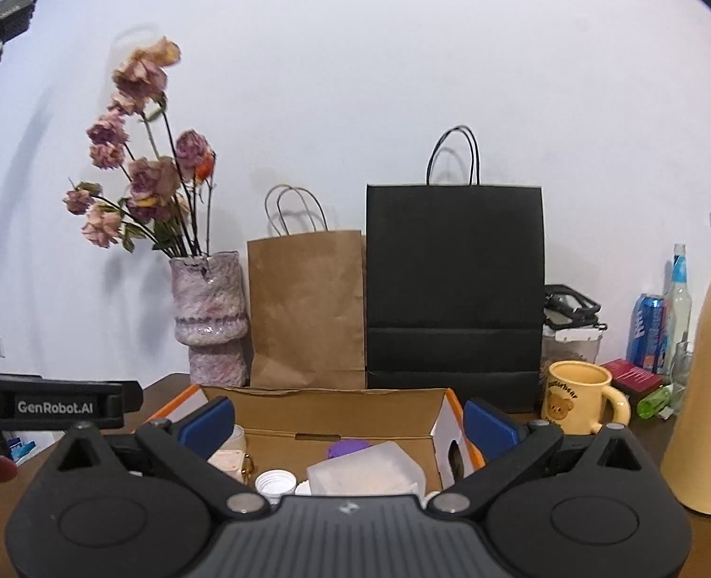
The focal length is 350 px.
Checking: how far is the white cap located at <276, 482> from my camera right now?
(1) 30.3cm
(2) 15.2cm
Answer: 1
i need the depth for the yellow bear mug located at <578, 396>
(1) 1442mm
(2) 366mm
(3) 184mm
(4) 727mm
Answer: 2
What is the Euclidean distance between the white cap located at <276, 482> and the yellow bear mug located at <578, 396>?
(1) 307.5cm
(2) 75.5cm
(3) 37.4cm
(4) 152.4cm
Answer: 3
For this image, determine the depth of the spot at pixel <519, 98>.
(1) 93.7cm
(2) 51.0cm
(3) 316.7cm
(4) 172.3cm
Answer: 2
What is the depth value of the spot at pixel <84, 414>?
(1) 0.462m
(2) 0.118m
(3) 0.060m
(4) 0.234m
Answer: 2
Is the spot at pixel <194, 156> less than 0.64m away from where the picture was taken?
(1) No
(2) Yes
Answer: 2
